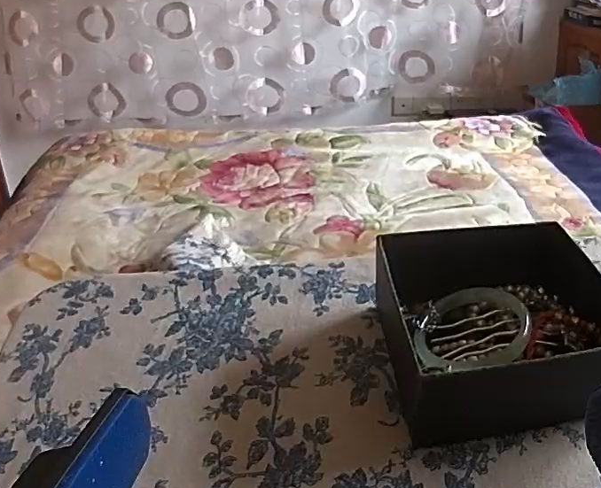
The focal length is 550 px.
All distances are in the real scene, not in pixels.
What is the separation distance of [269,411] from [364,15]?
1991 mm

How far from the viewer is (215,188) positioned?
1.227 metres

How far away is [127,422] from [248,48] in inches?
82.60

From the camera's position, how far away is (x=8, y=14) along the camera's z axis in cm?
183.4

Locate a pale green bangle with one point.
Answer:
[472, 332]

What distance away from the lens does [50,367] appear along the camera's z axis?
13.23 inches

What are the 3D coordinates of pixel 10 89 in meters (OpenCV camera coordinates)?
(-1.233, -0.629, 1.990)

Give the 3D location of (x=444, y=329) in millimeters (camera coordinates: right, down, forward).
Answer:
(89, 54, 330)

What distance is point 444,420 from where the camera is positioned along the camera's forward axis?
0.253 metres

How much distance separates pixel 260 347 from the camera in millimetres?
346

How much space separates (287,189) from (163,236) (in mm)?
303

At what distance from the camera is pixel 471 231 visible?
342 millimetres

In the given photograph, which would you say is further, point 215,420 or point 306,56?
point 306,56

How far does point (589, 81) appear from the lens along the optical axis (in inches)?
68.21

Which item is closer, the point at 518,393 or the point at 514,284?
the point at 518,393

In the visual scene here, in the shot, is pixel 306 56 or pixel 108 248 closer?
pixel 108 248

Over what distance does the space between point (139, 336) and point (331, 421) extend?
0.493ft

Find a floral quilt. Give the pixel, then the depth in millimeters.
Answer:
(300, 193), 1167 millimeters

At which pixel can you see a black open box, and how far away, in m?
(525, 397), 0.249 m

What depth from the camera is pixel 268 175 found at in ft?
4.126
